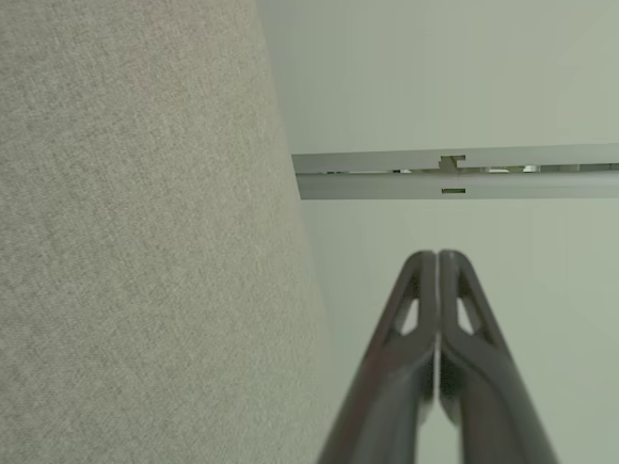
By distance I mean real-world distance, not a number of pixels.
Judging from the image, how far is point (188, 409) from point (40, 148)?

around 14.3 centimeters

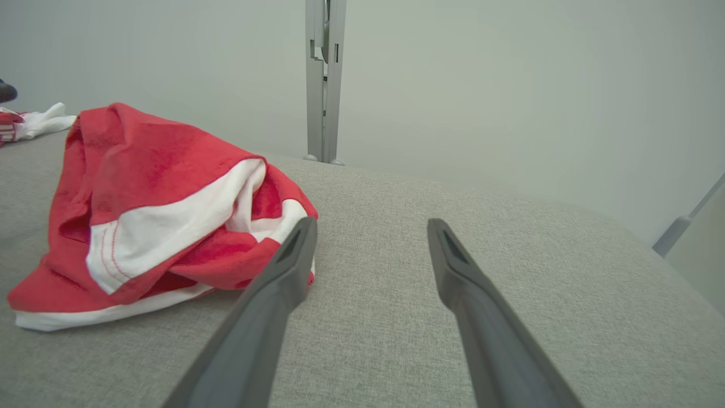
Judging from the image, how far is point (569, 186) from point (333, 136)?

around 60.1 centimeters

